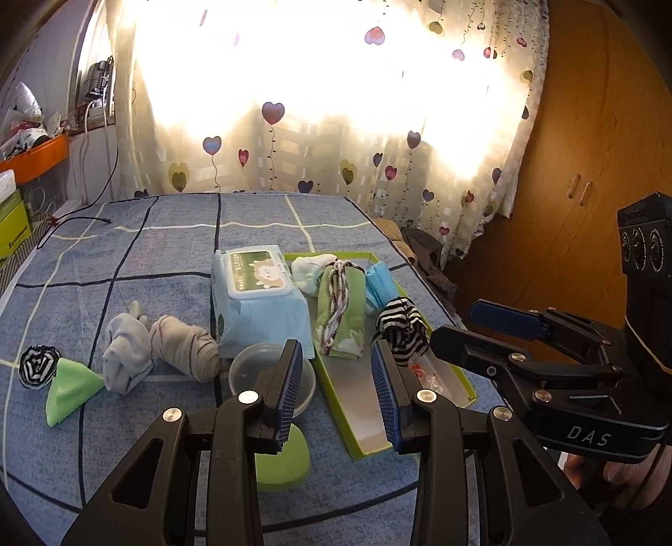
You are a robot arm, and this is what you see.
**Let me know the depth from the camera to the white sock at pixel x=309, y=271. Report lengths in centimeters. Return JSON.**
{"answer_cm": 32.7}

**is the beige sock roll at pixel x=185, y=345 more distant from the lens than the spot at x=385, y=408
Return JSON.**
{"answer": true}

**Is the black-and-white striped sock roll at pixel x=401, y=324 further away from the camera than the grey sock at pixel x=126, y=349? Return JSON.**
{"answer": true}

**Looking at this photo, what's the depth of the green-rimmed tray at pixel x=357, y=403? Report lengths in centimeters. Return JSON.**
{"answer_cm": 24.4}

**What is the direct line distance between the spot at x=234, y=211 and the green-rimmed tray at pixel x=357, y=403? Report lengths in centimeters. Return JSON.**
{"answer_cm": 43.4}

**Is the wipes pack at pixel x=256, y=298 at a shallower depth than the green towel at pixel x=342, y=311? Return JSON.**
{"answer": true}

